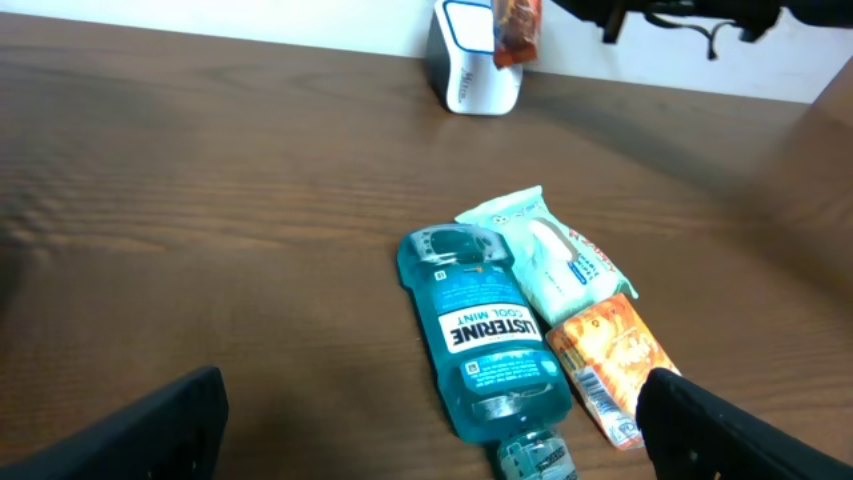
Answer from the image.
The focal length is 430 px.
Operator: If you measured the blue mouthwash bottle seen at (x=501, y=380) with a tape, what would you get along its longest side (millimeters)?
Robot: Maybe 133 mm.
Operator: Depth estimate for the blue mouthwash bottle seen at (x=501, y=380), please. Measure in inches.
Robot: It's about 8 in away.
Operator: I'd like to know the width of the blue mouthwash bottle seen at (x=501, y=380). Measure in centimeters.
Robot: I'd estimate 6 cm.
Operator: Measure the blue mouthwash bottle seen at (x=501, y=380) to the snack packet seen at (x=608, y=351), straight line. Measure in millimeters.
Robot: ~69 mm
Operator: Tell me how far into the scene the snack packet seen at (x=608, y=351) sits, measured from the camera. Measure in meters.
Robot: Roughly 0.24 m from the viewpoint.
